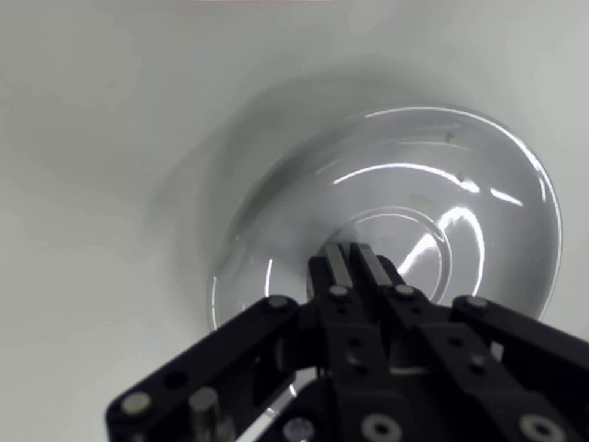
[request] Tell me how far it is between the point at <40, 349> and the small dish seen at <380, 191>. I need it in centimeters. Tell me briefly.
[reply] Just about 15.1 cm.
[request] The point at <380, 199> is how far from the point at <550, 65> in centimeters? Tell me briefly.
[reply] It comes to 8.4 cm.
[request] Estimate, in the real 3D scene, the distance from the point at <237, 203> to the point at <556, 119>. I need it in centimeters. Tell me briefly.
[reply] Estimated: 13.6 cm.
